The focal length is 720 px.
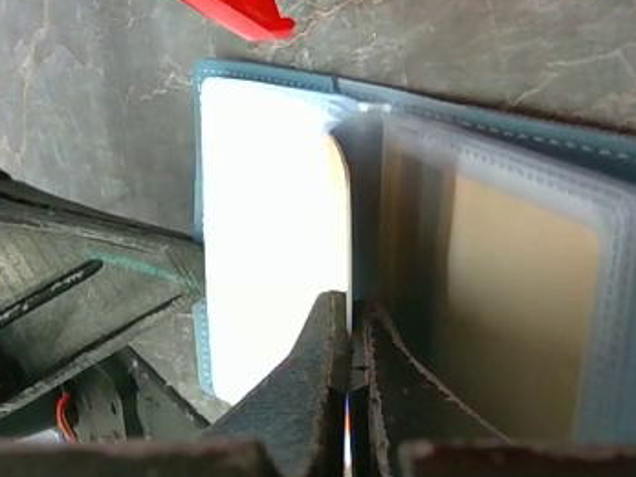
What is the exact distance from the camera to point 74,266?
214 millimetres

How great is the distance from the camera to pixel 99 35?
0.910 ft

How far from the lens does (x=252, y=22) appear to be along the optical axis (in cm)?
12.3

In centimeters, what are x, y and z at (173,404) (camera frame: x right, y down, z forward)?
(-5.8, 6.7, 29.7)

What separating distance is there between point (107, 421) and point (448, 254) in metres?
0.268

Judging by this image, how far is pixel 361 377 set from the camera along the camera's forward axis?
10.1 cm

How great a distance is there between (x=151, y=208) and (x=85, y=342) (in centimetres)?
7.1

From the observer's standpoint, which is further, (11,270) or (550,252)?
(11,270)

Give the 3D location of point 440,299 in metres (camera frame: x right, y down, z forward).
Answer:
(0.024, 0.012, 0.136)

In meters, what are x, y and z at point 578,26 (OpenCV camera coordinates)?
(0.041, -0.034, 0.111)

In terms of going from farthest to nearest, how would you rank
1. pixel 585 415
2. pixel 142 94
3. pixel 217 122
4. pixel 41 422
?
pixel 41 422 → pixel 142 94 → pixel 217 122 → pixel 585 415

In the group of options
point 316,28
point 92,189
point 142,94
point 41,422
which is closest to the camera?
point 316,28

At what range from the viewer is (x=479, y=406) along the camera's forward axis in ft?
0.433

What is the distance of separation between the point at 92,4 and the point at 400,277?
0.635 ft

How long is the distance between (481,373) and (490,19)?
0.209ft

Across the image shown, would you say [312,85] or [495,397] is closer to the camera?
[495,397]

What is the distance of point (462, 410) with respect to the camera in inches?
3.44

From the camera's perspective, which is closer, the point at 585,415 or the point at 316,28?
the point at 585,415

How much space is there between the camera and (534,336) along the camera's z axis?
0.117 m

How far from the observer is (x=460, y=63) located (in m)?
0.133

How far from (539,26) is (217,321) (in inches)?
4.91

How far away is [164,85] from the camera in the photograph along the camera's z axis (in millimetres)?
241

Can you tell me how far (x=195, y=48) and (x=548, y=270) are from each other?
0.143 meters
